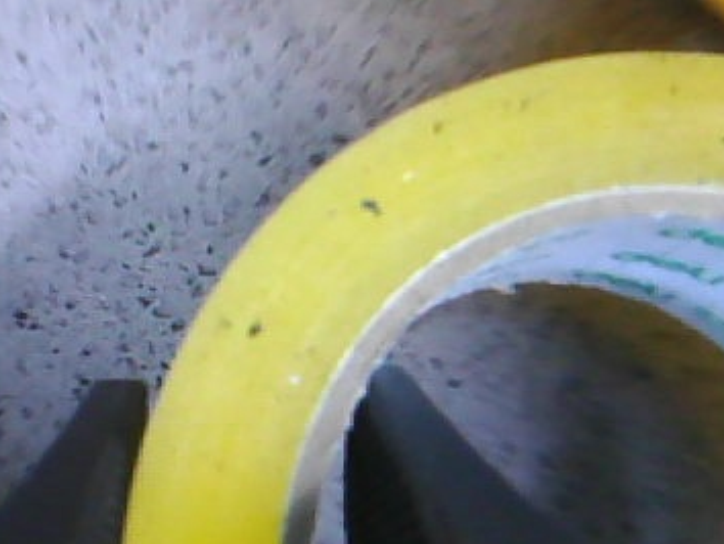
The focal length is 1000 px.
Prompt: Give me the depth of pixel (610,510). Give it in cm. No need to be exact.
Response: 17 centimetres, roughly.

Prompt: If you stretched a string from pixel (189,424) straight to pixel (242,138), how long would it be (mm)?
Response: I get 95 millimetres.

